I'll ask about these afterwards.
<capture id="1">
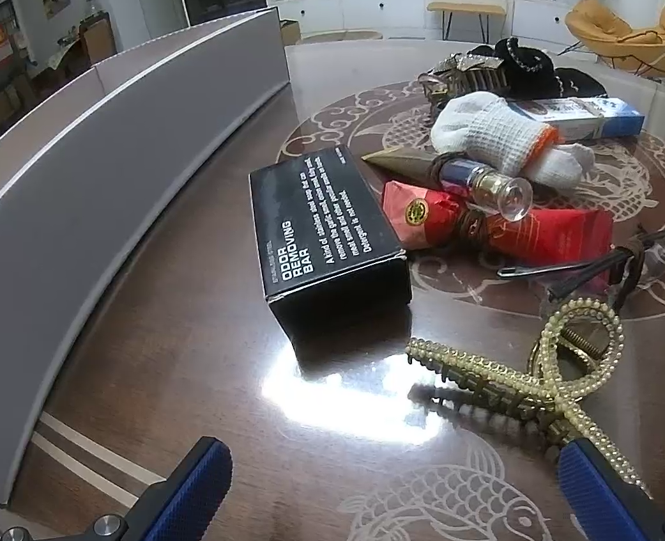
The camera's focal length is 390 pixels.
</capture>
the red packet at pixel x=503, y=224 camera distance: 0.18 meters
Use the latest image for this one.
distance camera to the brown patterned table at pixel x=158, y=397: 0.17 meters
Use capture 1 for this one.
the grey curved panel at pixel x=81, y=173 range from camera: 0.20 meters
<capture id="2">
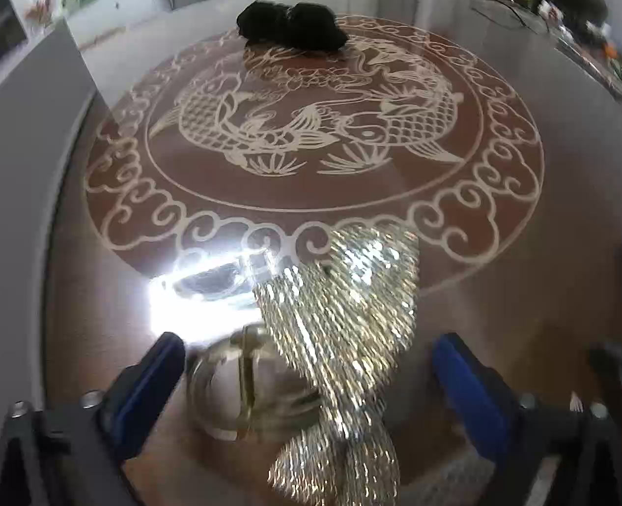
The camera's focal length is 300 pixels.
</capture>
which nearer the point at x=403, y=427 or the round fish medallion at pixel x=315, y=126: The point at x=403, y=427
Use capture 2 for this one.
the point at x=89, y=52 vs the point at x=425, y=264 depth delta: 0.20 meters
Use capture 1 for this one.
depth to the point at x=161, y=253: 0.25 meters
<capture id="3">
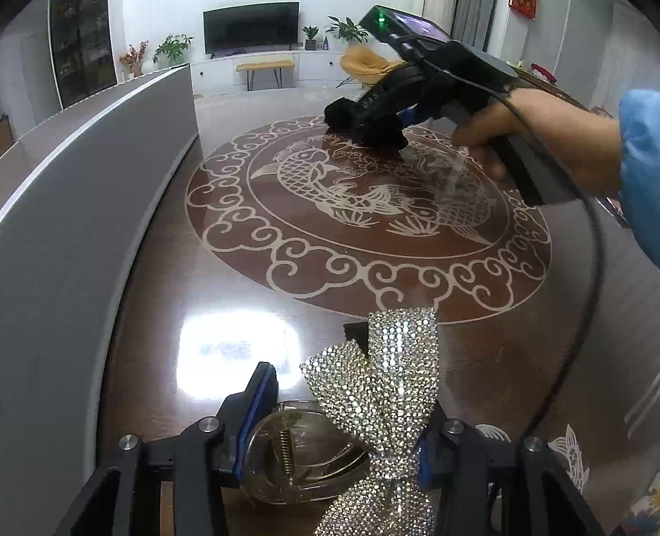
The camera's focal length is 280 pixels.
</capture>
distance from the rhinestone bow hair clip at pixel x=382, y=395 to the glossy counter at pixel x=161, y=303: 0.15 meters
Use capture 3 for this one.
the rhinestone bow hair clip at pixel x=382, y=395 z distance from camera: 0.09 meters
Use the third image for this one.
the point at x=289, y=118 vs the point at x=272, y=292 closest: The point at x=272, y=292
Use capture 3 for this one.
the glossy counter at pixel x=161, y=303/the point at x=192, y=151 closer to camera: The glossy counter at pixel x=161, y=303
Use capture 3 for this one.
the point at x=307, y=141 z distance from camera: 0.30 meters
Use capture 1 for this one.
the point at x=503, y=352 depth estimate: 0.16 meters
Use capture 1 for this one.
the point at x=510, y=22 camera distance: 2.19 meters
